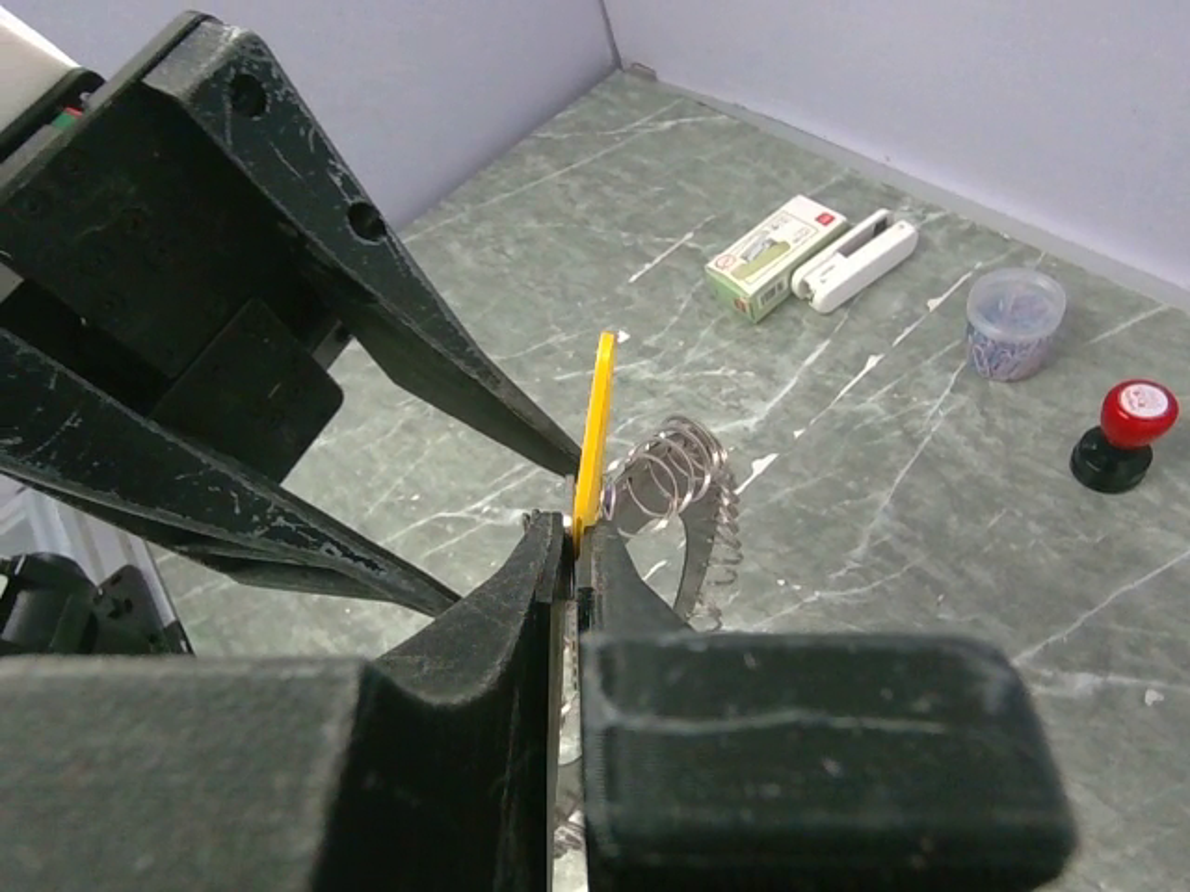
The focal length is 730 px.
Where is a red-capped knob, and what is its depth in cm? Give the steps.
Pixel: (1138, 413)
Edges: (1139, 380), (1139, 446)
Apparent size = 446 - 380 = 66 px
Actual size ≈ 3.8 cm
Distance = focal length × actual size / apparent size = 730 × 3.8 / 66 = 42.0 cm
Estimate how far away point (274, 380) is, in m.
0.189
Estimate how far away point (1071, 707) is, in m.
0.404
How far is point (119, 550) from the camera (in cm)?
65.7
